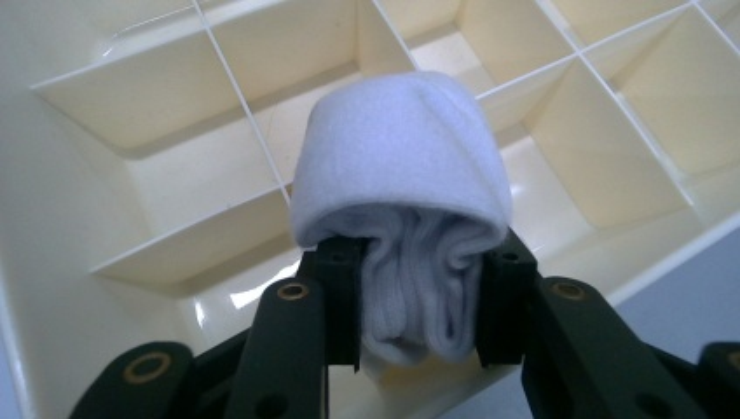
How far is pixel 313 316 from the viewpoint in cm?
6.5

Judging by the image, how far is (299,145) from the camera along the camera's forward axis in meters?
0.170

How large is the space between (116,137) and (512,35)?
168 mm

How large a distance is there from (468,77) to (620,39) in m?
0.063

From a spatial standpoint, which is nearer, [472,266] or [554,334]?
[554,334]

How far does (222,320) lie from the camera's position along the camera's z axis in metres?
0.147

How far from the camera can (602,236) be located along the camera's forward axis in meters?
0.155

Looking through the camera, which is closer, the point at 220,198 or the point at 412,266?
the point at 412,266

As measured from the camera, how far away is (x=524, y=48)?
0.157 meters

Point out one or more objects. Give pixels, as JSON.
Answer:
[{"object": "rolled white sock", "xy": [402, 201]}]

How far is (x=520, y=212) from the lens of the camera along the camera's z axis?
166 millimetres

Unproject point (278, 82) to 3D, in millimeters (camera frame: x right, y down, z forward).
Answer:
(-40, -56, 166)

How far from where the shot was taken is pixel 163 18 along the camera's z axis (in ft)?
0.587

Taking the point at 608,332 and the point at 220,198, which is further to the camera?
the point at 220,198

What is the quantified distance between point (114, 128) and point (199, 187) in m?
0.038

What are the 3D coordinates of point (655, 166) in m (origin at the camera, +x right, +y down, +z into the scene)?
(0.097, -0.015, 0.128)

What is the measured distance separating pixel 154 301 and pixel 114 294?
21 millimetres

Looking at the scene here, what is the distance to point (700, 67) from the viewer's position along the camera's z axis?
15.4 cm
